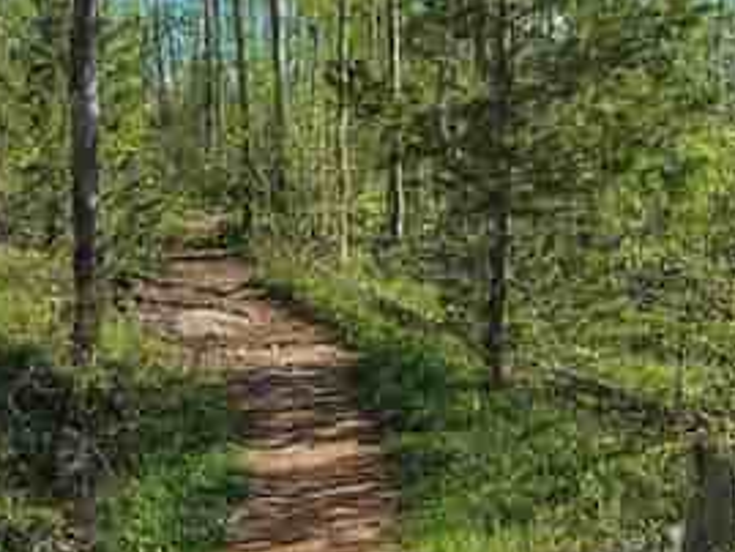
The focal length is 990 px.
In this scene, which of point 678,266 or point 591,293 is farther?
point 591,293

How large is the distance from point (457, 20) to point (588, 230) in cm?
228

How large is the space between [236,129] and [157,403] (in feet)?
46.0

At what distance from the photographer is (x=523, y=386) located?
991 cm

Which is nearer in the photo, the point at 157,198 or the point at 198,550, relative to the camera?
the point at 198,550

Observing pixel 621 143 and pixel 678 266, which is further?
pixel 621 143

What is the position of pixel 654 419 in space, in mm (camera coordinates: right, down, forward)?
(2556, 1298, 9254)

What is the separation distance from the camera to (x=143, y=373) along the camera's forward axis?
10.0 meters

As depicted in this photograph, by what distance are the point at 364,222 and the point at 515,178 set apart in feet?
43.6

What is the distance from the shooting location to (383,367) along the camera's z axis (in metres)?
10.7

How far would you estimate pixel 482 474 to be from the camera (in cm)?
769

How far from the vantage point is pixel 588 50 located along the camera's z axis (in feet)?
29.8

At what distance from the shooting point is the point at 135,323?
485 inches

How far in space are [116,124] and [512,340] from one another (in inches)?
248

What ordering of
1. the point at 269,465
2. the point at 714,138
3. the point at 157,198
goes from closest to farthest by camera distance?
the point at 714,138 < the point at 269,465 < the point at 157,198

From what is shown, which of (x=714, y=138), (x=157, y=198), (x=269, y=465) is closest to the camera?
(x=714, y=138)

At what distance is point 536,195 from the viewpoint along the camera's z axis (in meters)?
9.25

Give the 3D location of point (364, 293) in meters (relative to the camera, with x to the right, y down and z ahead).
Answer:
(-0.06, 0.26, 14.58)

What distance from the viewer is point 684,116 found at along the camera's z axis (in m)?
9.41

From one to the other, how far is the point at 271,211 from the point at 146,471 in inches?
486

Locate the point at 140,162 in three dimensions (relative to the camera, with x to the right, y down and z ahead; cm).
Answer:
(-332, -166, 1426)

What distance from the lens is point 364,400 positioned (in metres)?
10.0

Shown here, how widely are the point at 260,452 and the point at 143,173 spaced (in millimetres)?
6153
